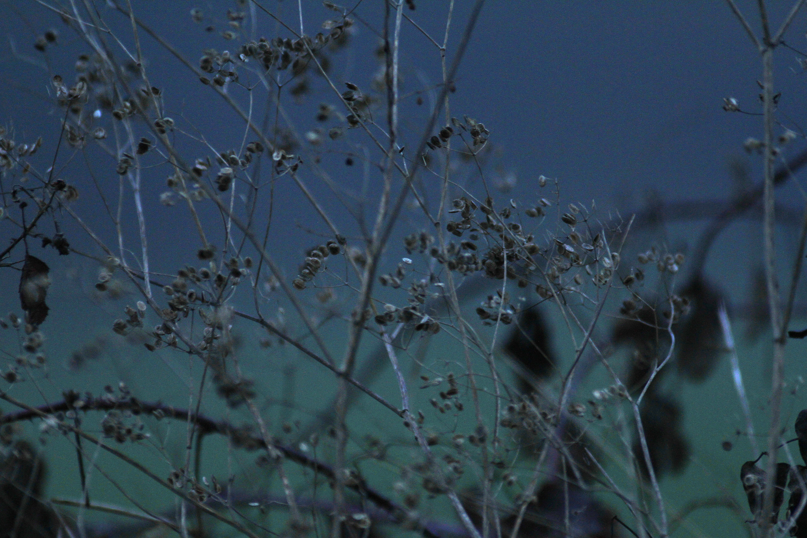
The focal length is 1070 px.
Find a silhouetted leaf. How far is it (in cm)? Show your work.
Pixel: (34, 289)
Edge pixels: (32, 255), (36, 326)
Size in pixels = √((36 - 32)² + (326 - 255)²) = 71 px
True size ≈ 3.7 cm
Depth = focal length × true size / size in pixels = 1070 × 3.7 / 71 = 55.8 cm
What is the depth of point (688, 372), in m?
0.613
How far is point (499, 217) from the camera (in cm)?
53.1
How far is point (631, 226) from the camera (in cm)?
58.5
